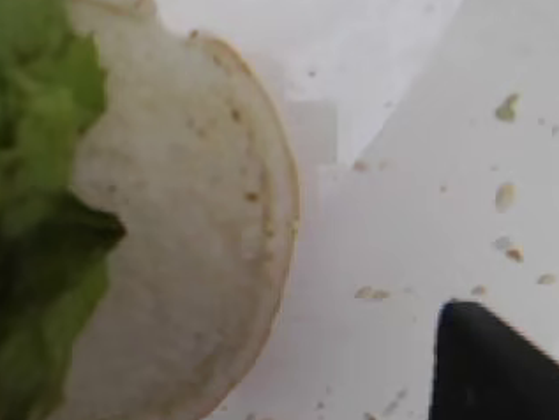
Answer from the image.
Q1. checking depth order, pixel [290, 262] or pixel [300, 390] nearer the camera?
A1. pixel [290, 262]

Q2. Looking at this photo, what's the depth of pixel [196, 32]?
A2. approximately 14.1 centimeters

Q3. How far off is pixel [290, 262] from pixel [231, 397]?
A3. approximately 3.6 centimeters

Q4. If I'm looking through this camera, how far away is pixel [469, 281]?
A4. approximately 17.1 centimeters

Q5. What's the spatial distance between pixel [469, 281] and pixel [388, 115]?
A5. approximately 3.8 centimeters

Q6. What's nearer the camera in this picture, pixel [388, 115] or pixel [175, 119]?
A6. pixel [175, 119]

